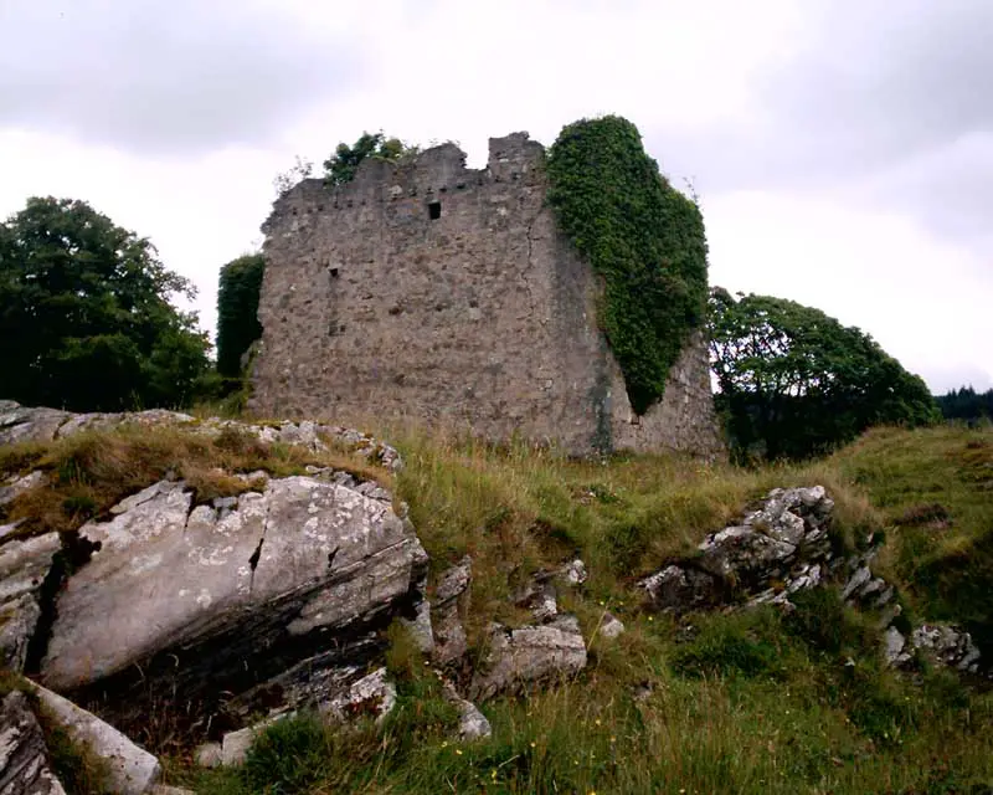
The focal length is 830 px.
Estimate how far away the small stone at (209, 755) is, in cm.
501.2
